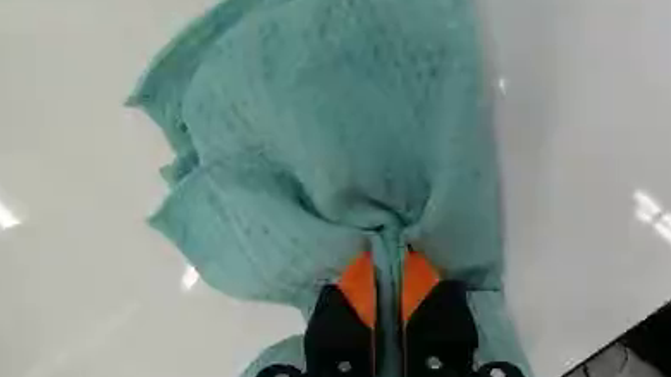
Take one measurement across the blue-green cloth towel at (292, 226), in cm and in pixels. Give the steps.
True size ≈ 15.0 cm
Edges: (177, 247), (498, 191)
Size in the image = √((498 - 177)² + (247 - 191)²) = 326 px
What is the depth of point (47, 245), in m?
0.325
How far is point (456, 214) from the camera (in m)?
0.162
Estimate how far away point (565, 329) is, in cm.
19.9
